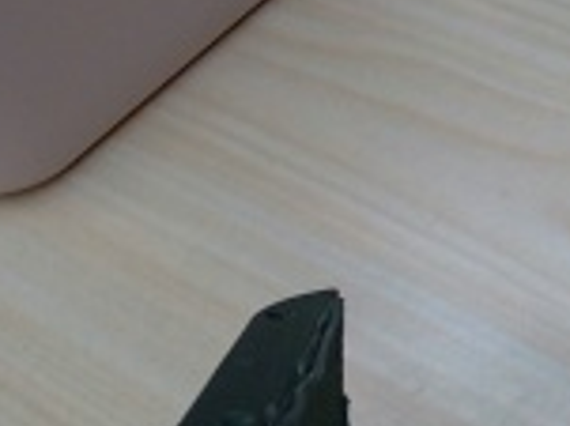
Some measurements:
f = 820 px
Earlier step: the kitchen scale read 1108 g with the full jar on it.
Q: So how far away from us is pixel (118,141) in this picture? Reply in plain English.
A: Along the camera's viewing axis, pixel (118,141) is 8.3 in out.
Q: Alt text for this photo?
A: A dark fingertip points over a pale wood-grain surface, with a pinkish-brown, rounded-corner object at the top left.
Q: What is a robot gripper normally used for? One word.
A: Grasping
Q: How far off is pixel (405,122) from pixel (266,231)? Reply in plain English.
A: distance from pixel (266,231) to pixel (405,122) is roughly 1.7 in
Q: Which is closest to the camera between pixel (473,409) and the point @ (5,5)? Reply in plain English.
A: Looking at pixel (473,409) and the point @ (5,5), the camera sits closer to pixel (473,409).
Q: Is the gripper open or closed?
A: Can't tell from this view
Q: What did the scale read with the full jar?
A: The scale read 1108 g.
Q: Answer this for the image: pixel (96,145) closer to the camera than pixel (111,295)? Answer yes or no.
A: no
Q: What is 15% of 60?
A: It's 9
